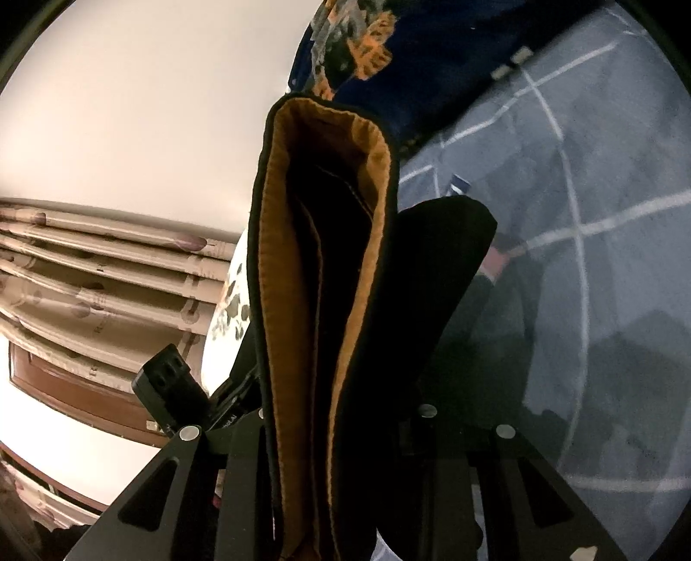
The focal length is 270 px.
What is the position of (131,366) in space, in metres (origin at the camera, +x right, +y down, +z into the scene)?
(-0.815, 0.282, 0.732)

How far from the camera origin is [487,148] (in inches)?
6.17

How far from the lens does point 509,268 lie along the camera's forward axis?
0.134m

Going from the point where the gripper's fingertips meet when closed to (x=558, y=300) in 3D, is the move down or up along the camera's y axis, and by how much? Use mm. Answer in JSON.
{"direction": "up", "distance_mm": 32}

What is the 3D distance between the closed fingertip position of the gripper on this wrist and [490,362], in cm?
8.4

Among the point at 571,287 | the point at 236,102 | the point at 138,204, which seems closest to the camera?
the point at 571,287

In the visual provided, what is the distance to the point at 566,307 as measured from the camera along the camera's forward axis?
0.316ft

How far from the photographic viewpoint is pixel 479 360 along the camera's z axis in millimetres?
142

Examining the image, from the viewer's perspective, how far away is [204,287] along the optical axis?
0.896 meters

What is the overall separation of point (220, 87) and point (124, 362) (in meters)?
0.969

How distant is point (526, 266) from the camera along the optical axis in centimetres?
12.3

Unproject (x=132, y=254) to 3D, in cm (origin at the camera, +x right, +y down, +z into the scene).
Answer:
(-82.6, -14.5, 77.1)

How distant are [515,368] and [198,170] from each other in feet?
2.571

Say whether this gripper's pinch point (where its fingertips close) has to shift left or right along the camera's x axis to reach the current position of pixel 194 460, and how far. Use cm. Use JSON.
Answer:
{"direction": "left", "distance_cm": 4.4}

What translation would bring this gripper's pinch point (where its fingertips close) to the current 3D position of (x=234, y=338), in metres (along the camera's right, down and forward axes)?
(-0.297, 0.087, 0.527)

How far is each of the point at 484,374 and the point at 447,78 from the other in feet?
0.725

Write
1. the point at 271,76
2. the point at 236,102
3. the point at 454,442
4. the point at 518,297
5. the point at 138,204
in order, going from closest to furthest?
the point at 454,442
the point at 518,297
the point at 271,76
the point at 236,102
the point at 138,204

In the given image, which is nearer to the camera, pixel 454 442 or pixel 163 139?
pixel 454 442

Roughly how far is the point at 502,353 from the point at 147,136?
2.565 feet

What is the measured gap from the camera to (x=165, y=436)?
33.15 inches

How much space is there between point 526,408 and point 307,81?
1.325ft

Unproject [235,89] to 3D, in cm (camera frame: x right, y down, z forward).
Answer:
(-20.4, -37.3, 35.1)

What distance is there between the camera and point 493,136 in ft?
0.493

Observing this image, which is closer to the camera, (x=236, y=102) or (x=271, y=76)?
(x=271, y=76)

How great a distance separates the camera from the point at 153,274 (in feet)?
2.667

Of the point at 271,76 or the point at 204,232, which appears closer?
the point at 271,76

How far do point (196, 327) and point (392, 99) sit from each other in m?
0.949
